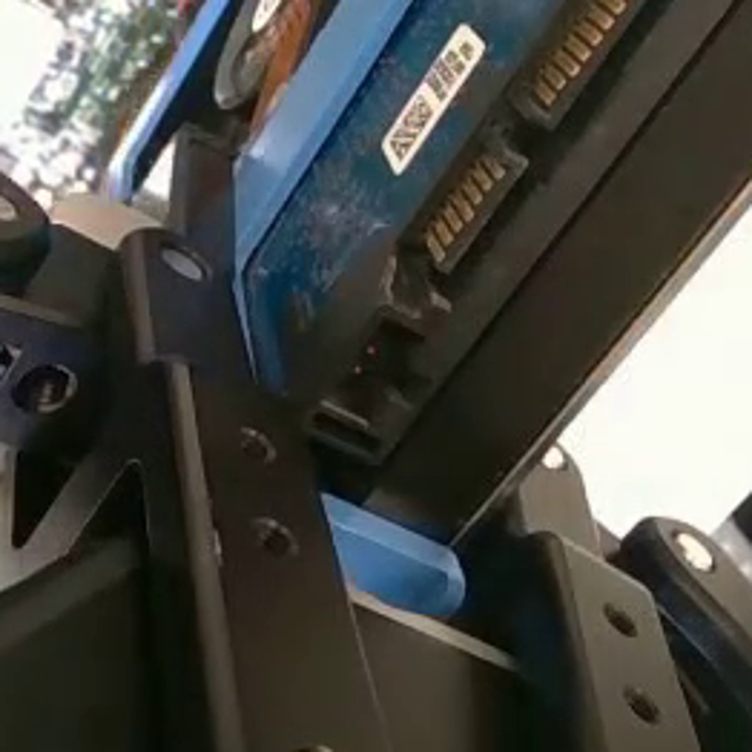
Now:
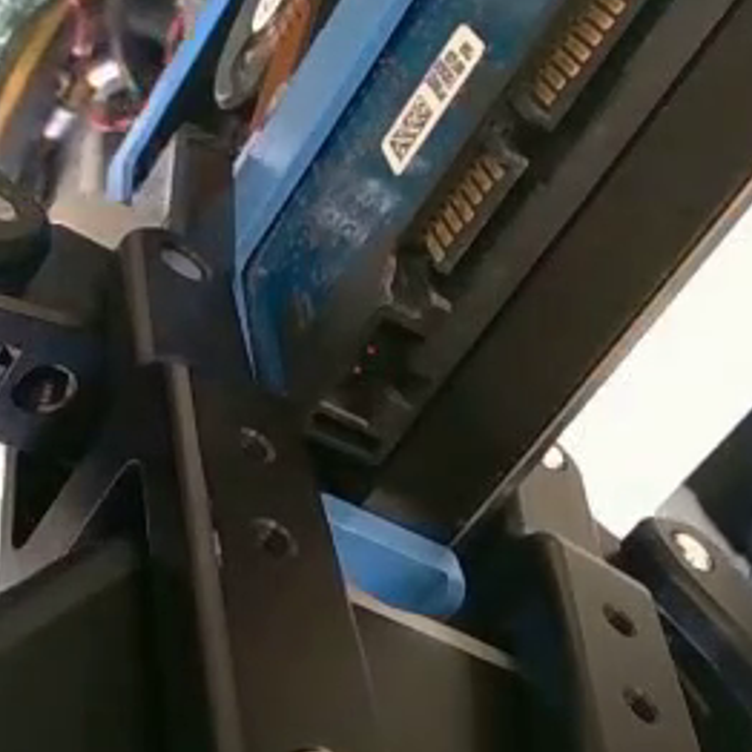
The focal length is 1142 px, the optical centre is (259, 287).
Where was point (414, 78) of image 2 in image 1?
moved
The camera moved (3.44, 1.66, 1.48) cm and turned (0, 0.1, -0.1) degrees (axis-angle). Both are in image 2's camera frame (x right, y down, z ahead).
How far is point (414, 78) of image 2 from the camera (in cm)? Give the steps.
In image 1: it moved, so can't triangulate
Depth ≈ 12.0 cm
